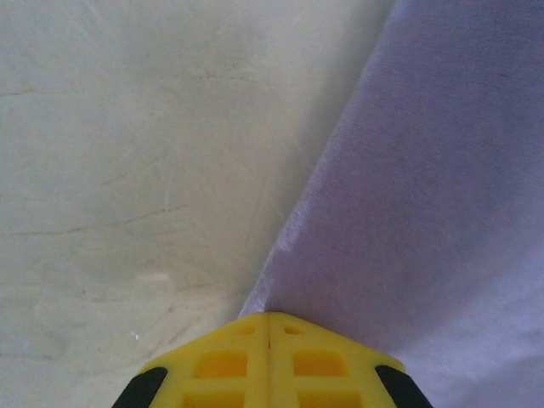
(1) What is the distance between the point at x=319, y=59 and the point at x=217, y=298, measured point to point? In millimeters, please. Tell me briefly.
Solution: Estimated: 73 mm.
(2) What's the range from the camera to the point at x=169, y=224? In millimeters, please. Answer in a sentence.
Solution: It's about 91 mm away.
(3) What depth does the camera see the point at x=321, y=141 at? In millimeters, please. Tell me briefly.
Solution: Looks like 90 mm.
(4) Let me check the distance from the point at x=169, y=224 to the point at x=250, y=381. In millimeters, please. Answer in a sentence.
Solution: I get 48 mm.
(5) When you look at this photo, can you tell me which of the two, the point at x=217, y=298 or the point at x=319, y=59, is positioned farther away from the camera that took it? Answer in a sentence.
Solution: The point at x=217, y=298 sits farther back.
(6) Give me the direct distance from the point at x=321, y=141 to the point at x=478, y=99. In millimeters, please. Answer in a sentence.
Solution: The distance is about 42 mm.
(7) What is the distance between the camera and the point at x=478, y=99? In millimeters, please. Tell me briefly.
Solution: 86 mm.
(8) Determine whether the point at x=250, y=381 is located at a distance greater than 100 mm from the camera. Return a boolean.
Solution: false
